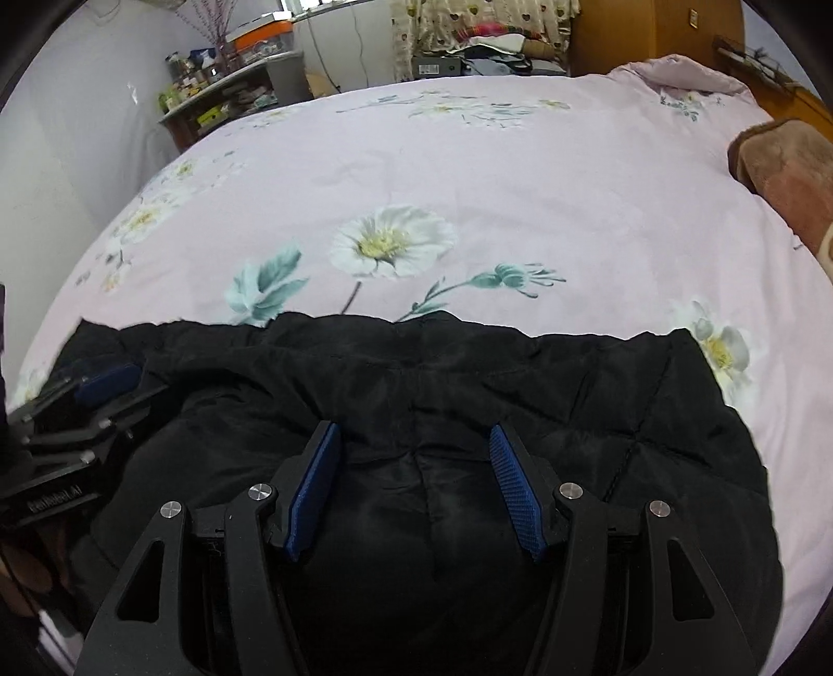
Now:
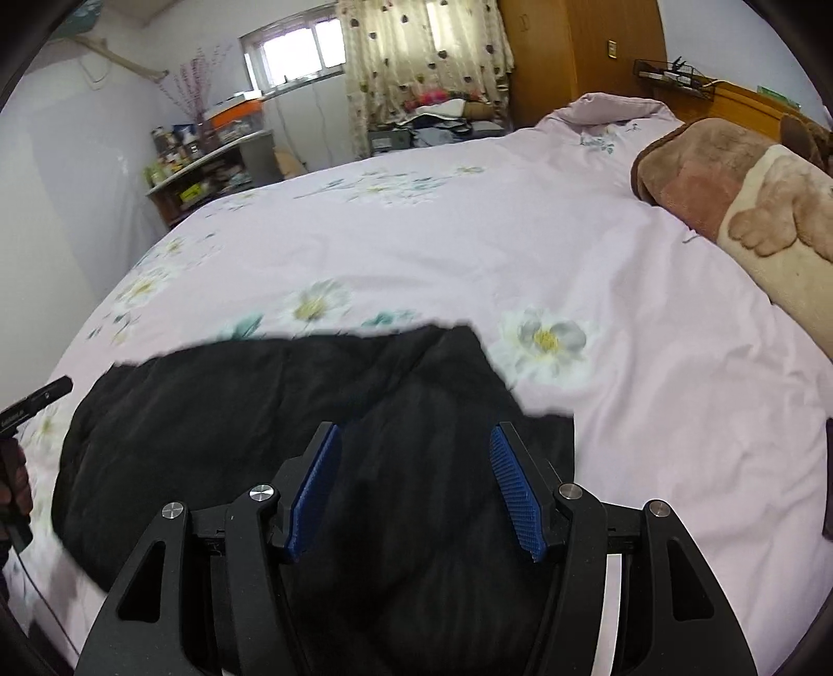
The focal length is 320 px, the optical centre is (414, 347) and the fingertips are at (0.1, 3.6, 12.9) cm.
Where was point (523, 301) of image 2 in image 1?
[686, 289]
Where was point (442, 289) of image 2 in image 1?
[581, 248]
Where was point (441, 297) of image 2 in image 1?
[582, 258]
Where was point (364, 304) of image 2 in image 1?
[472, 246]
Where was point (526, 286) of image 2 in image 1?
[681, 266]
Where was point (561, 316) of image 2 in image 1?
[723, 319]
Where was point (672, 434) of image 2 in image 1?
[804, 480]
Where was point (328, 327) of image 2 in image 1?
[416, 276]
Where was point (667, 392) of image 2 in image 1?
[803, 432]
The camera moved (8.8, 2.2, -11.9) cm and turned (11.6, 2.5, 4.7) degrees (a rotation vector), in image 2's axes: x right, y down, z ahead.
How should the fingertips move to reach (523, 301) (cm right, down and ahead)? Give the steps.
Same point in image 1: (686, 289)
Lens distortion: too large to triangulate
Depth by eye ≈ 31.8 cm
Right of the camera ≈ 11.4 cm
Down from the camera ≈ -4.8 cm
Offset = (right, down, depth) − fingertips = (11.4, -4.8, 31.8) − (0.1, 3.6, 12.9) = (11.3, -8.4, 18.9) cm
Would the fingertips close on that exact spot? no
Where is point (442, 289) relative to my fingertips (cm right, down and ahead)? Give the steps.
Same point in image 1: (581, 248)
Lens distortion: too large to triangulate
Depth by eye ≈ 35.5 cm
Right of the camera = (x − centre x) × depth / focal length = (442 − 414) × 35.5 / 320 = 3.1 cm
Down from the camera = (y − centre y) × depth / focal length = (289 − 347) × 35.5 / 320 = -6.4 cm
Offset = (right, down, depth) − fingertips = (3.1, -6.4, 35.5) − (0.1, 3.6, 12.9) = (3.0, -10.0, 22.6) cm
Would the fingertips close on that exact spot? no
